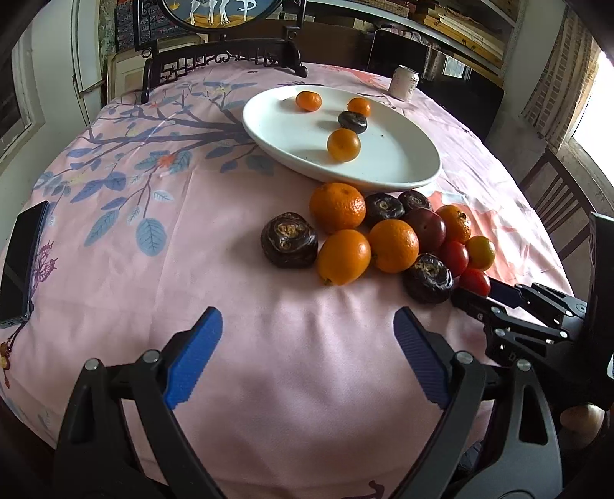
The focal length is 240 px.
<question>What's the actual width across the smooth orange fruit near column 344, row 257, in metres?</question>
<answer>0.038 metres.</answer>
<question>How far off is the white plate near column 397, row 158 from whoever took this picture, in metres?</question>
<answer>0.278 metres.</answer>
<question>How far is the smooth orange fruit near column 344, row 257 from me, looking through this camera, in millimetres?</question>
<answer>149 millimetres.</answer>
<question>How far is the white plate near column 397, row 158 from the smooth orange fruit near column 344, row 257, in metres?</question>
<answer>0.199 metres.</answer>
